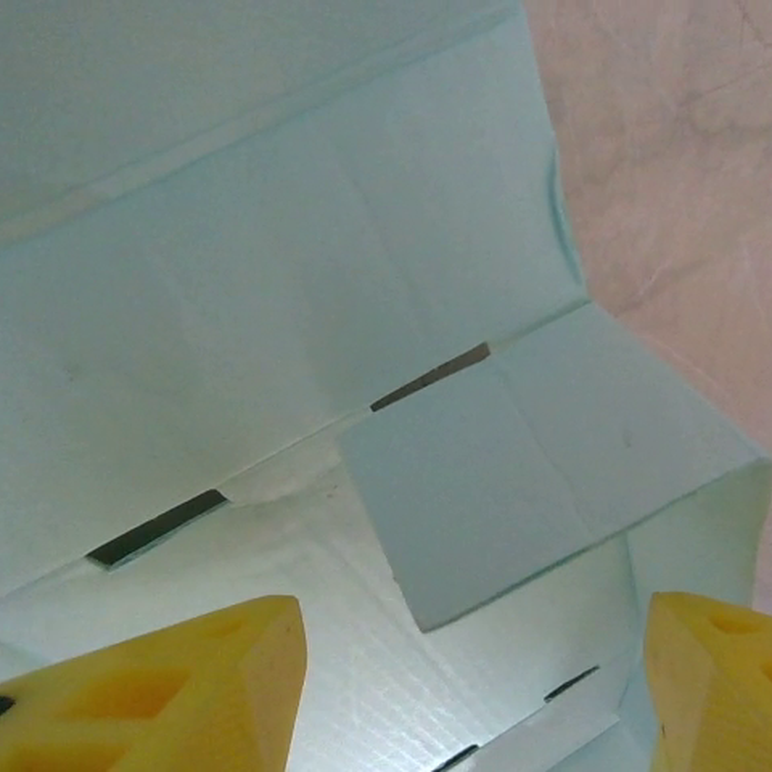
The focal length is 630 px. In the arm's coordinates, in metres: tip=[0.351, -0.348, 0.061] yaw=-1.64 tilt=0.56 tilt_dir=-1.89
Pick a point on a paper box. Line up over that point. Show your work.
Paper box: at (248, 216)
Going straight down, the gripper lands at: (364, 473)
Gap right in the image: about -0.013 m
Gap up in the image: about 0.053 m
Image right, in the arm's axes = (cos(yaw), sin(yaw)) = (cos(-1.64), sin(-1.64)) = (-0.069, -0.998)
Image up, in the arm's axes = (-sin(yaw), cos(yaw)) = (0.998, -0.069)
Move = gap right * image right + gap up * image up = -0.013 * (-0.069, -0.998) + 0.053 * (0.998, -0.069) = (0.054, 0.009) m
New position = tip + move = (0.351, -0.348) + (0.054, 0.009) = (0.405, -0.339) m
Length of the move = sqrt(0.054^2 + 0.009^2) = 0.055 m
Lined up already (within 0.02 m)? 0.055 >= 0.02, so no
